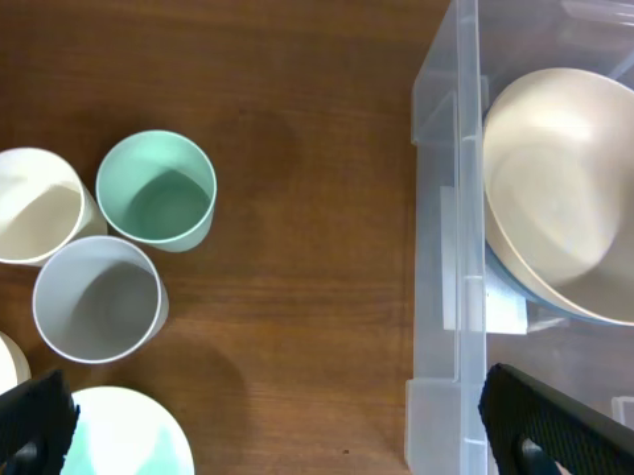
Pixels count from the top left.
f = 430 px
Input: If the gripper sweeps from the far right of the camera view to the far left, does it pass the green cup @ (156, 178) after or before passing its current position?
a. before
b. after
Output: b.
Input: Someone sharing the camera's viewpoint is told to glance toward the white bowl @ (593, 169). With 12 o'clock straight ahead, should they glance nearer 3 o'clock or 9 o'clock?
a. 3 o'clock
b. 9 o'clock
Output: a.
